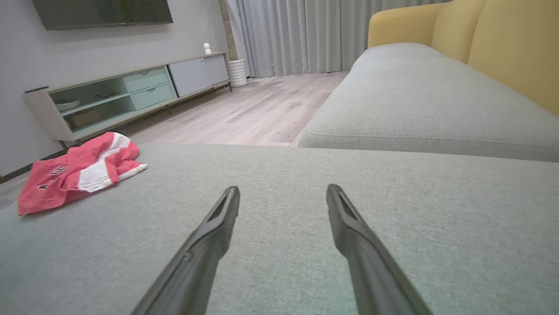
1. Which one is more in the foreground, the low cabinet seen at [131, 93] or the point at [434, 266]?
point at [434, 266]
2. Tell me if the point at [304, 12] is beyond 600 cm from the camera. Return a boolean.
False
